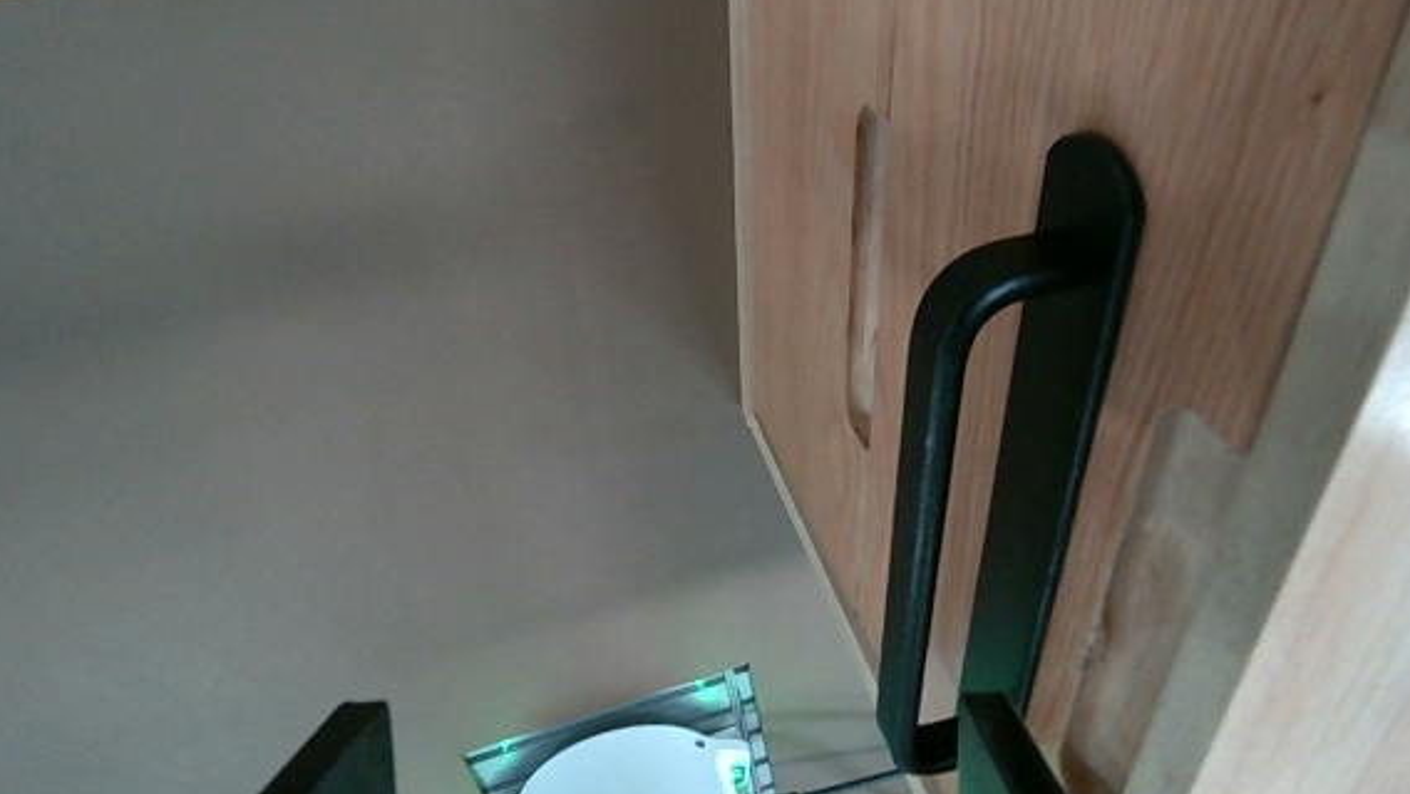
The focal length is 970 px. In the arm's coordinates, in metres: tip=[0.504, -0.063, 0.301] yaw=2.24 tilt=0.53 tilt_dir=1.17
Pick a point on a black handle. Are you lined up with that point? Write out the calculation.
Black handle: at (1011, 470)
Where the gripper would land: (512, 79)
Gap right in the picture: about 0.091 m
Gap up in the picture: about -0.016 m
Picture right, in the arm's axes = (cos(yaw), sin(yaw)) = (cos(2.24), sin(2.24)) = (-0.620, 0.784)
Picture up, in the arm's axes = (-sin(yaw), cos(yaw)) = (-0.784, -0.620)
Move = gap right * picture right + gap up * picture up = 0.091 * (-0.620, 0.784) + (-0.016) * (-0.784, -0.620) = (-0.044, 0.081) m
New position = tip + move = (0.504, -0.063) + (-0.044, 0.081) = (0.460, 0.018) m
Distance to move = sqrt((-0.044)^2 + 0.081^2) = 0.092 m
Lined up (within 0.02 m)? 0.092 >= 0.02, so no
